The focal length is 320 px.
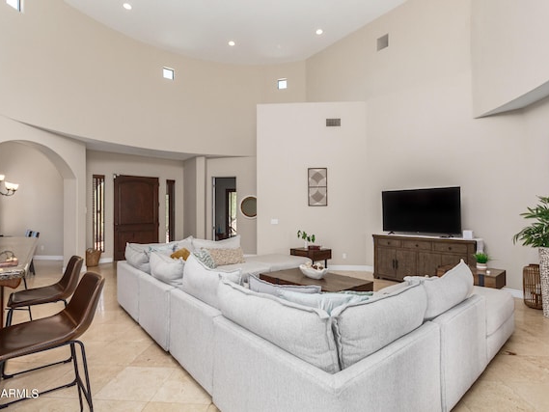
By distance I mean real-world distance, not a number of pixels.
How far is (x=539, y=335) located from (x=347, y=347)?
309 cm

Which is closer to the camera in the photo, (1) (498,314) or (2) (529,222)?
(1) (498,314)

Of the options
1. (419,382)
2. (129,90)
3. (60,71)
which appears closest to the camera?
(419,382)

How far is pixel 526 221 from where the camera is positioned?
4.56m

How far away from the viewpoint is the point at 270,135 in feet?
22.7

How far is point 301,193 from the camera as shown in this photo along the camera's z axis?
678 centimetres

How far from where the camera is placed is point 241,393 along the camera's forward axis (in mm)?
1738

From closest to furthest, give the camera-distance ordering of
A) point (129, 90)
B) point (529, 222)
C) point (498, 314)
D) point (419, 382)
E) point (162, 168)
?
point (419, 382)
point (498, 314)
point (529, 222)
point (129, 90)
point (162, 168)

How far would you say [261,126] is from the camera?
6931 mm

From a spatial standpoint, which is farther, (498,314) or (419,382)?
(498,314)

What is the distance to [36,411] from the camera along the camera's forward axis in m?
2.10

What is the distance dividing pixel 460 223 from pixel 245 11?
549 centimetres

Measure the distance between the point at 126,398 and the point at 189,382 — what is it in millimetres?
430

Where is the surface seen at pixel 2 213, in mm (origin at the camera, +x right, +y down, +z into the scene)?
(-6646, 188, 7884)

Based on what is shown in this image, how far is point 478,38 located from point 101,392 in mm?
6370

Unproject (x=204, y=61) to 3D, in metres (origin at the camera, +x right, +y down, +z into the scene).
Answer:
(-1.79, -3.69, 8.13)

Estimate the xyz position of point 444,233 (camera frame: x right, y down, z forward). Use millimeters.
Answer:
(2751, 437, 5102)

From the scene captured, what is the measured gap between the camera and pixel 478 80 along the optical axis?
4873 mm

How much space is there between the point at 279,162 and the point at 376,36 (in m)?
3.24

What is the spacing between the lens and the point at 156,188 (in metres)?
8.70

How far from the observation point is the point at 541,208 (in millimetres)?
3784

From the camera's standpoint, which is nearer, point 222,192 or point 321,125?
point 321,125

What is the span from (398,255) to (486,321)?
3212mm
